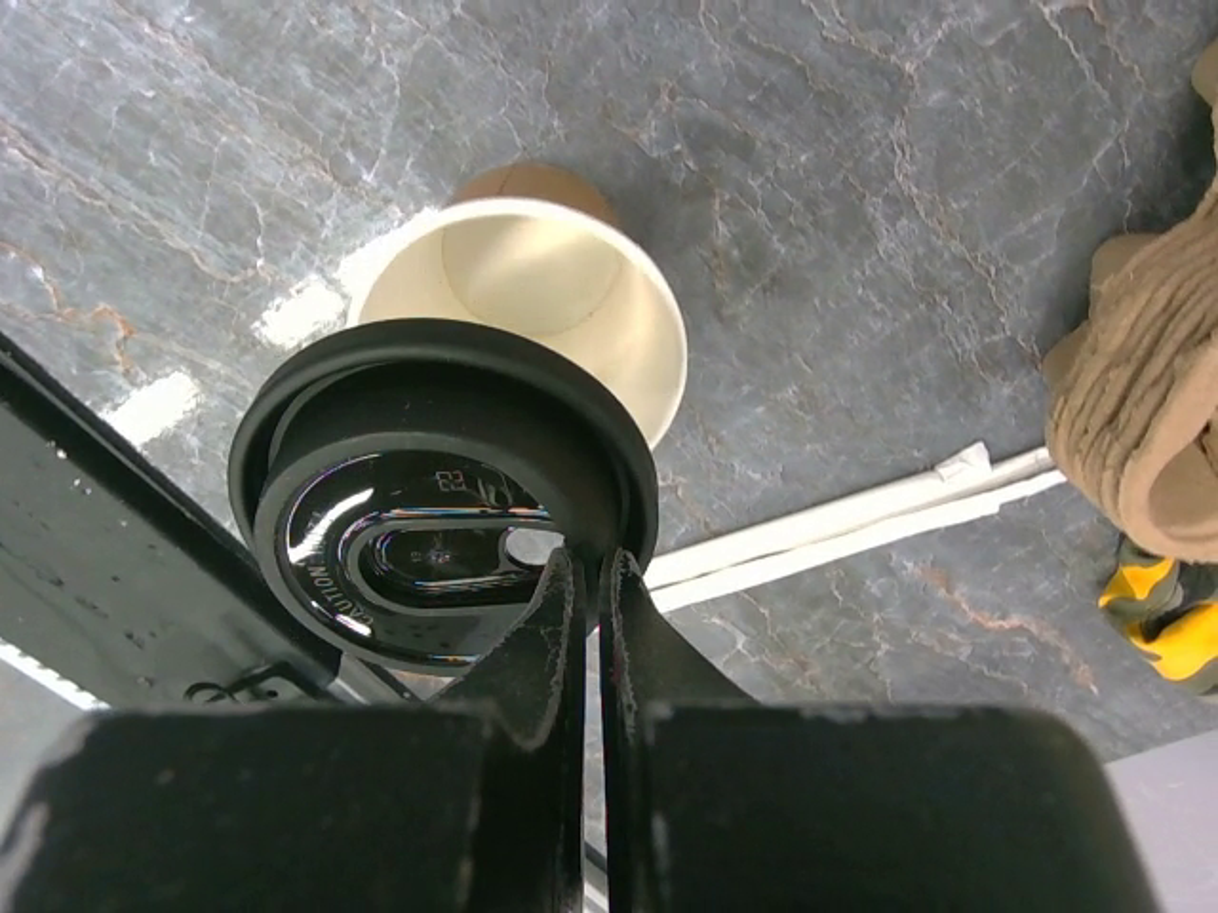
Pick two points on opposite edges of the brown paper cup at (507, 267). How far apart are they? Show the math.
Actual size ≈ 7.3 cm
Opposite edges: (405, 226), (686, 339)
Apparent size = √((686 − 405)² + (339 − 226)²) = 303 px
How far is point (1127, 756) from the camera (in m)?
0.486
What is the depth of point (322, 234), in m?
0.262
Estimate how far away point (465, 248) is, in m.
0.267
